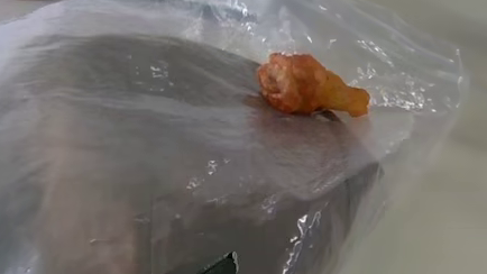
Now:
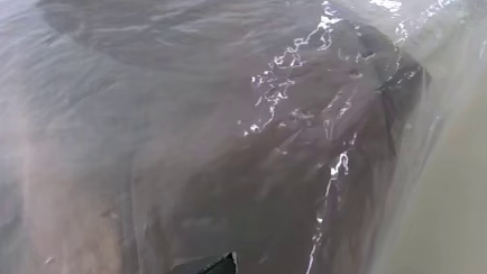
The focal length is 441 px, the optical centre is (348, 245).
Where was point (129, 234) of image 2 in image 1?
[150, 237]
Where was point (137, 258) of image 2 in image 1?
[152, 256]
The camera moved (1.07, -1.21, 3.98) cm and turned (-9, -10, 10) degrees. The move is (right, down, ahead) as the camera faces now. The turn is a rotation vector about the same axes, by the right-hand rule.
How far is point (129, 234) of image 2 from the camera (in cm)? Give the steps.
In image 1: (150, 237)
Lens distortion: small
With the camera's turn undone = (150, 237) rotated by (9, 10, -10) degrees = (231, 196)
Shift in x = 231 − 129 = 102 px
Pixels from centre = 231 − 348 = -117 px
Depth = (focal length × move right − pixels from centre × move ahead) / shift = (441 × 1.07 − (-117) × 3.98) / 102 = (471.87 − (-465.66)) / 102 = 937.53 / 102 = 9.2 cm
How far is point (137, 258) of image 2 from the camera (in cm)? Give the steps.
In image 1: (152, 256)
Lens distortion: small
With the camera's turn undone = (152, 256) rotated by (9, 10, -10) degrees = (236, 214)
Shift in x = 236 − 137 = 99 px
Pixels from centre = 236 − 348 = -112 px
Depth = (focal length × move right − pixels from centre × move ahead) / shift = (441 × 1.07 − (-112) × 3.98) / 99 = (471.87 − (-445.76)) / 99 = 917.63 / 99 = 9.3 cm
